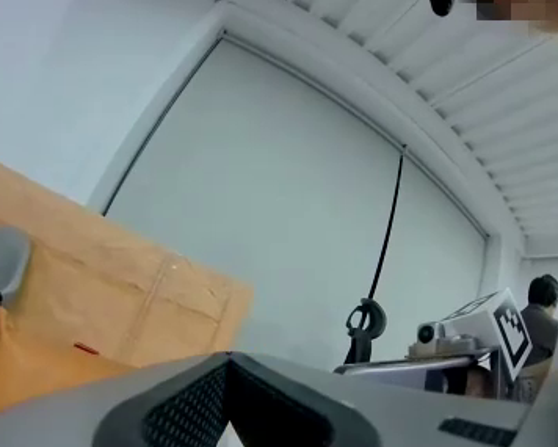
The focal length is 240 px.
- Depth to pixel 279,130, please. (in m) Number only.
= 1.493
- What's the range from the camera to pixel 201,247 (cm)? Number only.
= 116.1
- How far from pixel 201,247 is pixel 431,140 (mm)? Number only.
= 1989
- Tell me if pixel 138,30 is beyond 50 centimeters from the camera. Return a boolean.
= True
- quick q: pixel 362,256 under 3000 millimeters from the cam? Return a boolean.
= True
